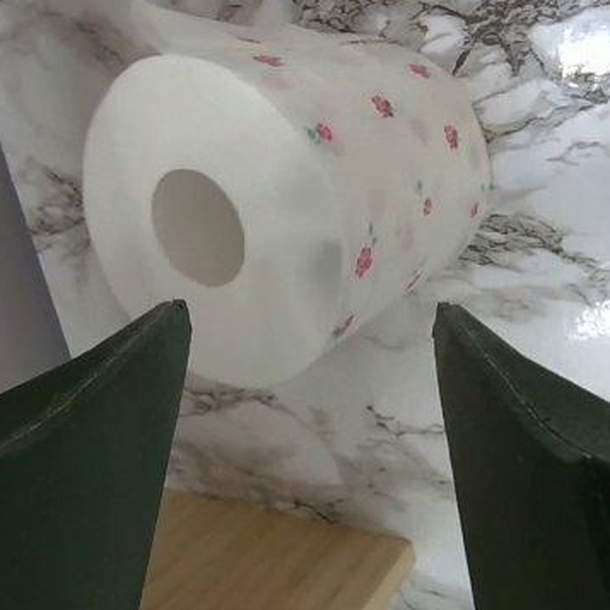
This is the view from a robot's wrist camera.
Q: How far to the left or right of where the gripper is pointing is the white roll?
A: left by 1 cm
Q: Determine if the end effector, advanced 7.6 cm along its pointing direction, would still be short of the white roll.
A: no
